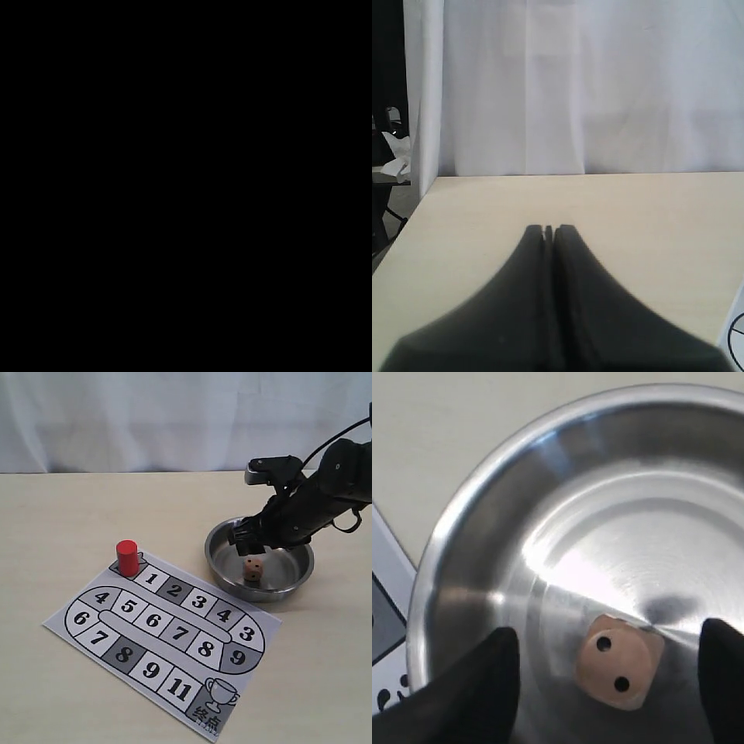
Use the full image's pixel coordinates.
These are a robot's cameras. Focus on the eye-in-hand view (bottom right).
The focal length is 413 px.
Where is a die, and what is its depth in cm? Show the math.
Pixel: (618, 661)
Edge pixels: (602, 702), (632, 625)
Span in the image = √((632 - 602)² + (702 - 625)²) = 83 px
Physical span ≈ 2.9 cm
Depth = focal length × physical span / span in the image = 413 × 2.9 / 83 = 14.4 cm
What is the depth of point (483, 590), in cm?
17.7
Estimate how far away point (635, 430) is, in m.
0.17
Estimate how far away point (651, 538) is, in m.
0.18
